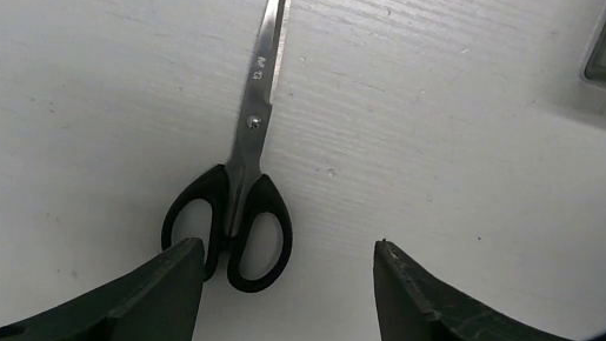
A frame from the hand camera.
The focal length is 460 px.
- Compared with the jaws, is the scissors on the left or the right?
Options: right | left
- left
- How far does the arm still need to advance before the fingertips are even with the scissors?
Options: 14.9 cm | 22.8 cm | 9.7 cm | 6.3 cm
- 6.3 cm
